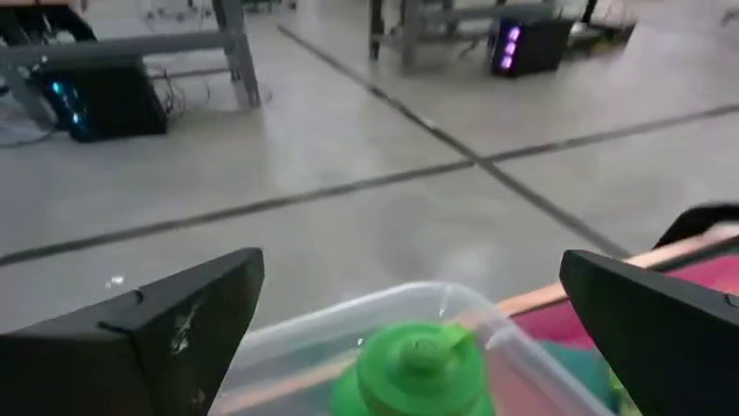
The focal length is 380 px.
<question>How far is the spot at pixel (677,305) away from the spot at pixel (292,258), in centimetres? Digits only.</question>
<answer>151.8</answer>
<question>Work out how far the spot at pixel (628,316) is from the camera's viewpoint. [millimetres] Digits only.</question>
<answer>70</answer>
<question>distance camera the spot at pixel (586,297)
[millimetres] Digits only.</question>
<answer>82</answer>
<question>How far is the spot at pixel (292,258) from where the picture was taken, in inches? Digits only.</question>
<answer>60.1</answer>
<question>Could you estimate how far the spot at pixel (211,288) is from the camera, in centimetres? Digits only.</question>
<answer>7.7</answer>
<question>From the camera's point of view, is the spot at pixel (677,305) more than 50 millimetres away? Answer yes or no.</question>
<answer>yes</answer>
